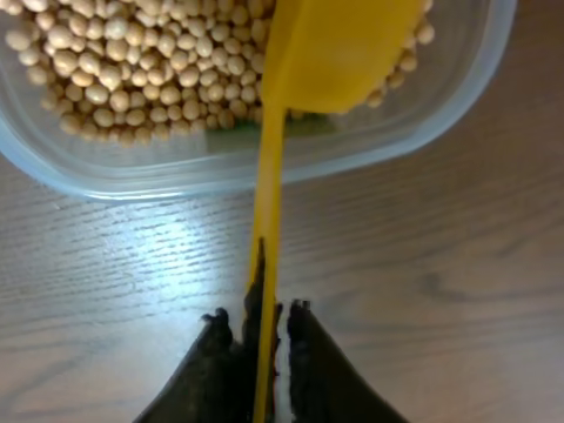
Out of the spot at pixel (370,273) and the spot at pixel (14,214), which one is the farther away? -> the spot at pixel (370,273)
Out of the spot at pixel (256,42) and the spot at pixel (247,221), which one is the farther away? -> the spot at pixel (247,221)
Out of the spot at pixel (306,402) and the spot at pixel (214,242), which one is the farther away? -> the spot at pixel (214,242)
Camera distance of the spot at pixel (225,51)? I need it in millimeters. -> 136 mm
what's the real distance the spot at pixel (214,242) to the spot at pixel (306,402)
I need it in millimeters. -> 156 mm
